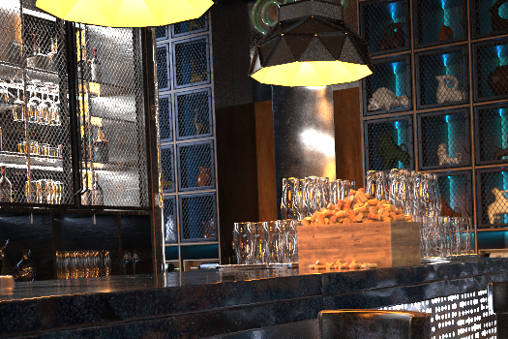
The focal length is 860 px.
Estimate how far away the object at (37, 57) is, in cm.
589.1
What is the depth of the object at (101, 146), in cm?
639.8
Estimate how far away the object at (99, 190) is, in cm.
637.3
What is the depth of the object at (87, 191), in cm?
626.0
